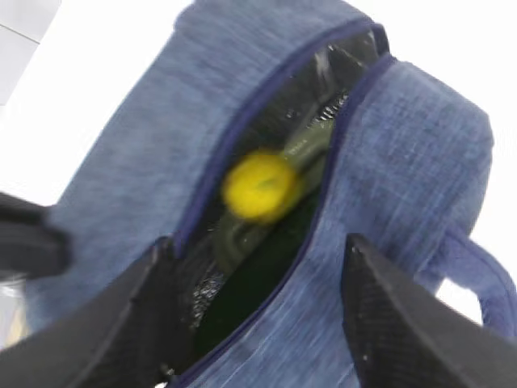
**Measure the width of the small yellow lemon from the image. (in meters)**
0.029 metres

**I'd like to know the distance between the dark green cucumber located at (310, 145) and the small yellow lemon located at (258, 185). (in meters)**
0.026 metres

**the depth at the dark green cucumber (meters)?**
0.156 metres

